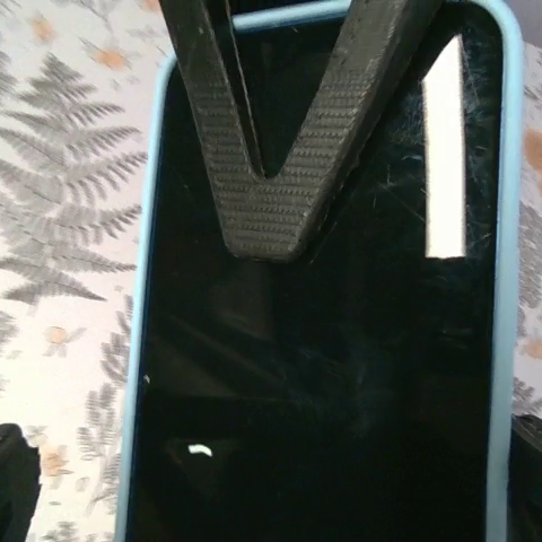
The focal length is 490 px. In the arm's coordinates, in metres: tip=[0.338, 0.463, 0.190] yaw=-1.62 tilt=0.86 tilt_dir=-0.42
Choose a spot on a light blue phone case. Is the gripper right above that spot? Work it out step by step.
Light blue phone case: pixel (506, 282)
Where the gripper would land: (268, 447)
Gap right in the image ≈ 0.027 m
Gap up in the image ≈ 0.025 m
Image right, in the arm's axes = (cos(yaw), sin(yaw)) = (cos(-1.62), sin(-1.62)) = (-0.049, -0.999)
Image up, in the arm's axes = (-sin(yaw), cos(yaw)) = (0.999, -0.049)
Move = gap right · image right + gap up · image up = 0.027 · (-0.049, -0.999) + 0.025 · (0.999, -0.049) = (0.024, -0.028) m
Goal = tip + move = (0.338, 0.463) + (0.024, -0.028) = (0.362, 0.435) m
Length of the move = √(0.024² + (-0.028)²) = 0.037 m
Lined up (within 0.02 m)? 0.037 ≥ 0.02, so no
